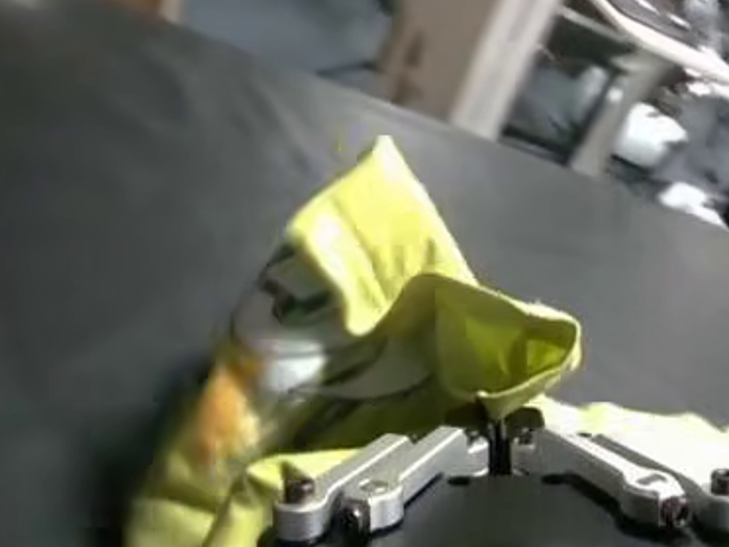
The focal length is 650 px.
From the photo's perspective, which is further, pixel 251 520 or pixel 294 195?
pixel 294 195

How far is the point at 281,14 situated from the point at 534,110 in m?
1.22

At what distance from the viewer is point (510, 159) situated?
2.071 feet

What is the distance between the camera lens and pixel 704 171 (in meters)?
3.25

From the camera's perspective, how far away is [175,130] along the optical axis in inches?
18.72

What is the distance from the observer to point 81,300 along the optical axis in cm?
34.5

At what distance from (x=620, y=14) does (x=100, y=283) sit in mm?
1394

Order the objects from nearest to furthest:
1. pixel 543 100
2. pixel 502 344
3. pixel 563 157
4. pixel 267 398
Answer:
pixel 502 344
pixel 267 398
pixel 563 157
pixel 543 100

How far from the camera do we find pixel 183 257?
0.39m

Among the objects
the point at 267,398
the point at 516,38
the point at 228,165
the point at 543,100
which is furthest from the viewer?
the point at 543,100

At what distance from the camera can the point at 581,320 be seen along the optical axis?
47.5cm

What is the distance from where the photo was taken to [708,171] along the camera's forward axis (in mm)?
3260

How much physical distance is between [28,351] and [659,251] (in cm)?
52.8

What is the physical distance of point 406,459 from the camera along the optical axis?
0.18 m

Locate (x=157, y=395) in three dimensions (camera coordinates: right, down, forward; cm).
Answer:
(-9.4, 5.6, 31.8)

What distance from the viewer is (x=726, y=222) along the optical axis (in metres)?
2.17

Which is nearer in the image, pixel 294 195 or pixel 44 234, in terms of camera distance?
pixel 44 234

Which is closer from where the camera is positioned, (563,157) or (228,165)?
(228,165)

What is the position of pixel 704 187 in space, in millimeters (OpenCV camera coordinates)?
(1743, -442, 3077)

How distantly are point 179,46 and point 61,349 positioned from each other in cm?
33.3

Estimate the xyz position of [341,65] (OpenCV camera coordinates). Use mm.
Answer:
(-86, -850, 2671)

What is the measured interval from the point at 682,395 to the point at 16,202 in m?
0.45

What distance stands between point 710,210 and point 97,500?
2291 mm
